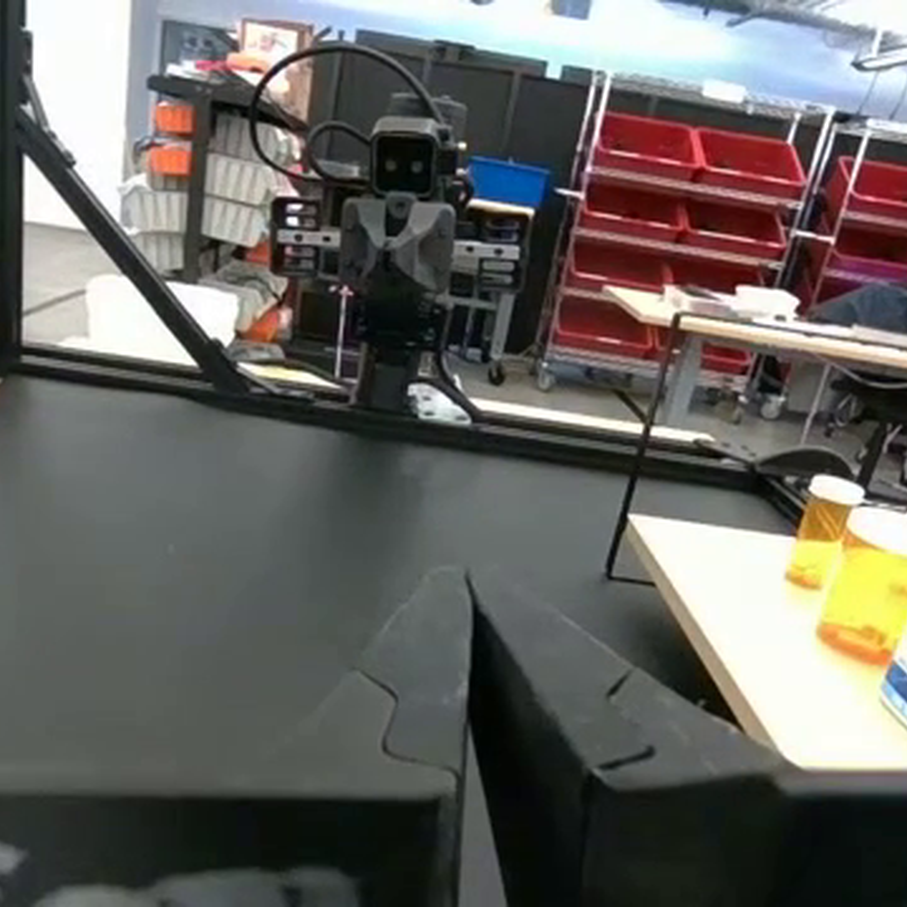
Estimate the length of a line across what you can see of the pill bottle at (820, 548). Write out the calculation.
Actual size ~ 6.3 cm
Edges: (810, 587), (839, 480)
Size in pixels = sqrt((839 - 810)**2 + (587 - 480)**2) = 111 px
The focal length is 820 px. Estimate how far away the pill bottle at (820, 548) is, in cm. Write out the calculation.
Depth = focal length * actual size / size in pixels = 820 * 6.3 / 111 = 46.5 cm
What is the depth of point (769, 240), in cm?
433.3
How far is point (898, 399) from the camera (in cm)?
300.1
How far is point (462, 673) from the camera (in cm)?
7.3
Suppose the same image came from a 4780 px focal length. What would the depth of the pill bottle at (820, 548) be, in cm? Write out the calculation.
Depth = focal length * actual size / size in pixels = 4780 * 6.3 / 111 = 271.3 cm
